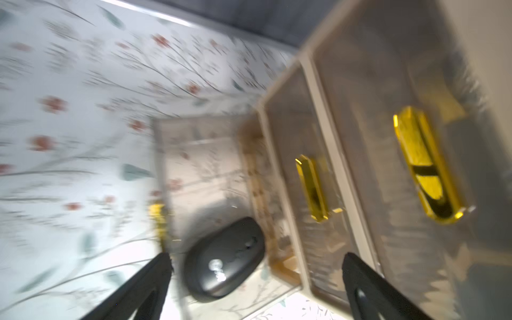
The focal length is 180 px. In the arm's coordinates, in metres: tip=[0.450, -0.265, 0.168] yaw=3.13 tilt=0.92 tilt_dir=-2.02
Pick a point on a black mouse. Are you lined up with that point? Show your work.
Black mouse: at (224, 257)
Going straight down, the gripper lands at: (201, 243)
Gap right in the picture ~ 0.023 m
Gap up in the picture ~ -0.014 m
Picture right, in the arm's axes = (cos(yaw), sin(yaw)) = (cos(3.13), sin(3.13)) = (-1.000, 0.012)
Picture up, in the arm's axes = (-sin(yaw), cos(yaw)) = (-0.012, -1.000)
Move = gap right * picture right + gap up * picture up = 0.023 * (-1.000, 0.012) + (-0.014) * (-0.012, -1.000) = (-0.023, 0.014) m
Goal = tip + move = (0.450, -0.265) + (-0.023, 0.014) = (0.427, -0.251) m
Length of the move = sqrt((-0.023)**2 + 0.014**2) = 0.027 m
Lined up (within 0.02 m)? 0.027 >= 0.02, so no
